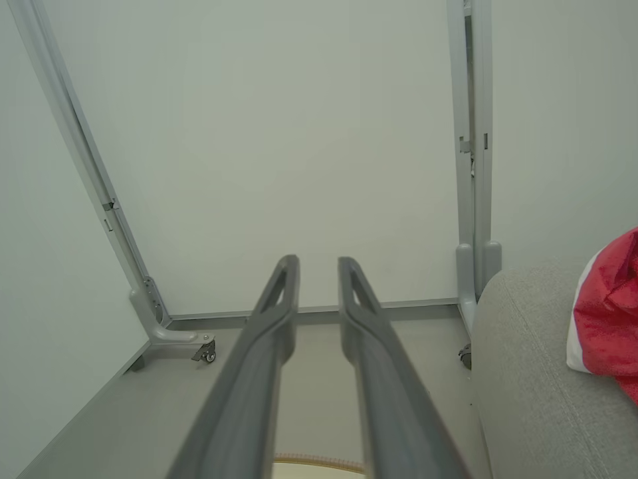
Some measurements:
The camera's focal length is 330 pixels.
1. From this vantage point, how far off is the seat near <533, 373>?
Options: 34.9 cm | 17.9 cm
34.9 cm
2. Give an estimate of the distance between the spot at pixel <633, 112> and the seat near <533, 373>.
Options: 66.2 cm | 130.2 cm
66.2 cm
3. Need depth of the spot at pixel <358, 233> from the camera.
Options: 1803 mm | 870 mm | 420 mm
870 mm
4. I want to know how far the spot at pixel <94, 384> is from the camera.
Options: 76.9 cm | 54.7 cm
76.9 cm
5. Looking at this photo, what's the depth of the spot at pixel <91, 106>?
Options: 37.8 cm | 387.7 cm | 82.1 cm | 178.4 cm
82.1 cm
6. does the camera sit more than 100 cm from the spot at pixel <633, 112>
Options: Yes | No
No
